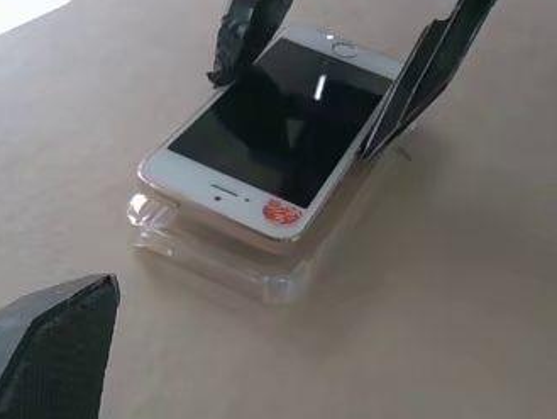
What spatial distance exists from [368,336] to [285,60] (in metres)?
0.12

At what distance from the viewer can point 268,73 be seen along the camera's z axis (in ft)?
0.83

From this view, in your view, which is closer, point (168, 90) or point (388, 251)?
point (388, 251)

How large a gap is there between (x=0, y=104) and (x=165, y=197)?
8.0 centimetres

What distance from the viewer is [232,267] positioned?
0.655 feet

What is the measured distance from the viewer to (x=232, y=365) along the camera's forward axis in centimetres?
17.3

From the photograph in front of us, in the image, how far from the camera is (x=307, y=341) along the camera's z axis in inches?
7.15

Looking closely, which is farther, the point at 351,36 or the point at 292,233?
the point at 351,36

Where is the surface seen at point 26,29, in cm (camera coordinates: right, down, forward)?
(-10.3, -7.3, 28.1)

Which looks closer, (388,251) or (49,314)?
(49,314)

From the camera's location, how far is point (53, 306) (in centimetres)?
8.2

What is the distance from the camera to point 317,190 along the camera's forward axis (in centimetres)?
21.0

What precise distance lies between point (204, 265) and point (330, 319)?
41 millimetres

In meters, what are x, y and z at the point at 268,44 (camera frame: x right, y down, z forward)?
(-0.004, -0.063, 0.264)

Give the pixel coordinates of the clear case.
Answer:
[231, 256]

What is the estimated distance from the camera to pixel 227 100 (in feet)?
0.78

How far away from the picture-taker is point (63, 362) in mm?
79

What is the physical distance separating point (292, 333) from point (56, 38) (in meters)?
0.17
